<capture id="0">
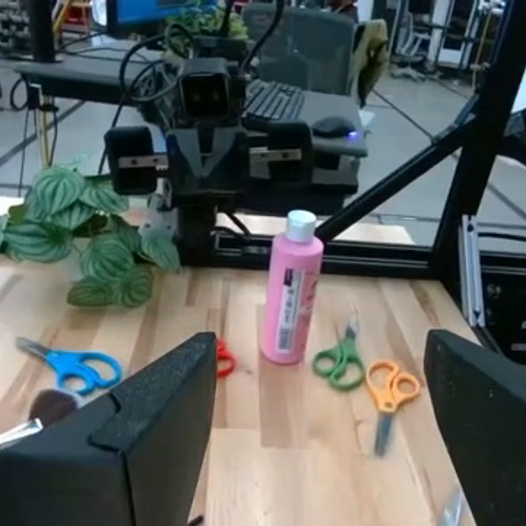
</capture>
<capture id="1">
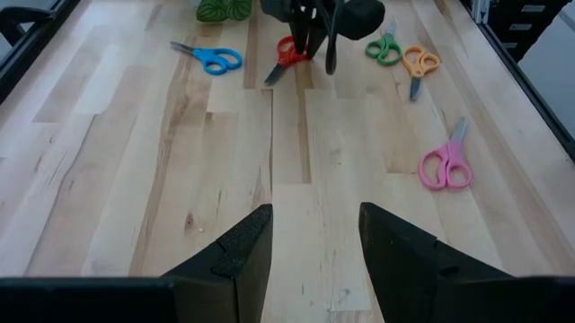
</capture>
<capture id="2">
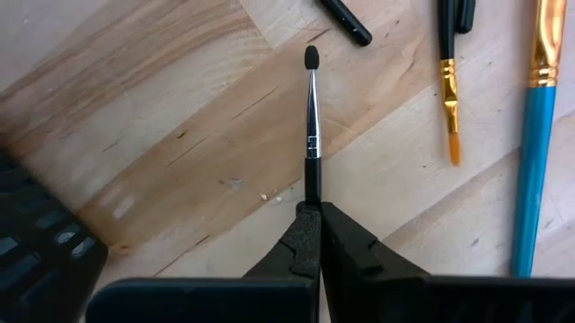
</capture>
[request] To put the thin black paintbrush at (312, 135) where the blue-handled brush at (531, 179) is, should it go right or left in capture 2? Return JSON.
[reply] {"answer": "right"}
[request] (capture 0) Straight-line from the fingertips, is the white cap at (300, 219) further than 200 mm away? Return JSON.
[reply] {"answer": true}
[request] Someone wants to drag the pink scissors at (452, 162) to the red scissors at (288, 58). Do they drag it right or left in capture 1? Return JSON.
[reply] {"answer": "left"}
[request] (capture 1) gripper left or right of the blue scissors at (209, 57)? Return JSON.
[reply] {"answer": "right"}
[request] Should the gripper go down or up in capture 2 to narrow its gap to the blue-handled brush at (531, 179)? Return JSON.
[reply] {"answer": "up"}
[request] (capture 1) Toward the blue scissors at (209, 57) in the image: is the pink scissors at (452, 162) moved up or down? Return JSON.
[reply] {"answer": "up"}
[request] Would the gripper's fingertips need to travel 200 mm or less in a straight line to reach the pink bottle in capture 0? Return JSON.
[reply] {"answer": false}
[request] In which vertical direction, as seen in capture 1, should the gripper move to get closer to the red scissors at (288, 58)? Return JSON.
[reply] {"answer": "up"}
